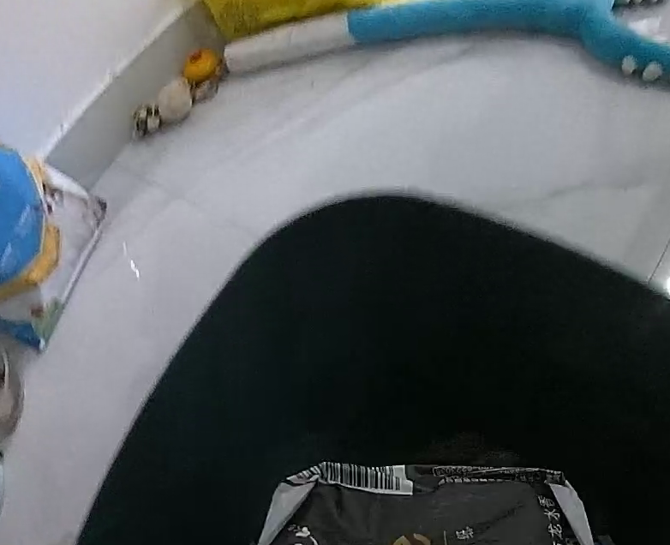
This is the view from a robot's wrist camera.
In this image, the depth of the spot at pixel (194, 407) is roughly 178 millimetres.
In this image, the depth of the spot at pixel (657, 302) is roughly 132 millimetres.
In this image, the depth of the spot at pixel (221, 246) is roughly 571 millimetres.
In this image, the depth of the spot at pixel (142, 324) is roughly 560 millimetres.
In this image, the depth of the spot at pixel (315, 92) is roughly 646 millimetres.
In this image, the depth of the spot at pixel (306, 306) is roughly 200 millimetres.
